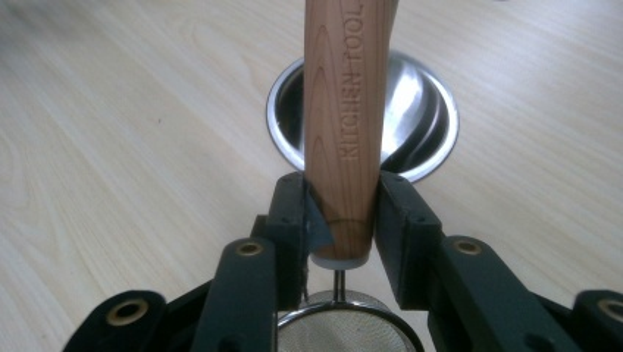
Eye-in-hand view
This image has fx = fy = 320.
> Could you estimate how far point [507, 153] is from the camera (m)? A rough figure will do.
Somewhere near 0.23m.
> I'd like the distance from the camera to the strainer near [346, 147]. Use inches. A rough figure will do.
I'd estimate 3in.
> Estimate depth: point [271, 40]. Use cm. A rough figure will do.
Depth: 29cm.
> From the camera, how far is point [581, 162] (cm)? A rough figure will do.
Somewhere near 23cm.
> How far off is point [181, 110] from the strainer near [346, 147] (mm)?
roughly 207mm
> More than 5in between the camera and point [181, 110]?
Yes.
